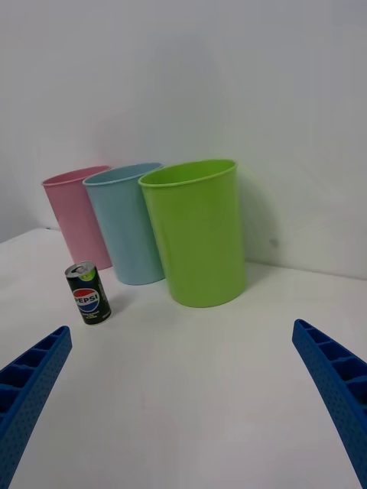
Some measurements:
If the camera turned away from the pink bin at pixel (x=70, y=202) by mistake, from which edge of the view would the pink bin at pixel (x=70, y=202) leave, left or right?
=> Left
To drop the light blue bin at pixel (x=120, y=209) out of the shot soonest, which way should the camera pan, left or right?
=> Right
